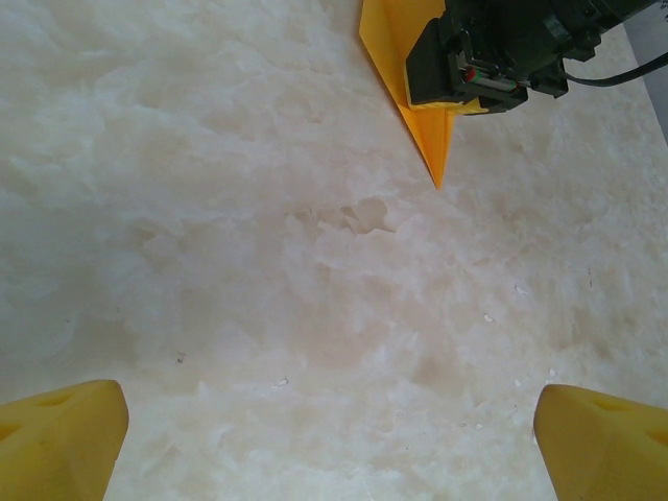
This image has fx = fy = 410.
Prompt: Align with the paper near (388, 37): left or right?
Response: Right, no doubt.

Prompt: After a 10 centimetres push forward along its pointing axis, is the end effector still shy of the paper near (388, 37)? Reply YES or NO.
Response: YES.

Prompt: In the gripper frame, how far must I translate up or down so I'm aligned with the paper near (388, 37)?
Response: Move the gripper 8.5 centimetres up.

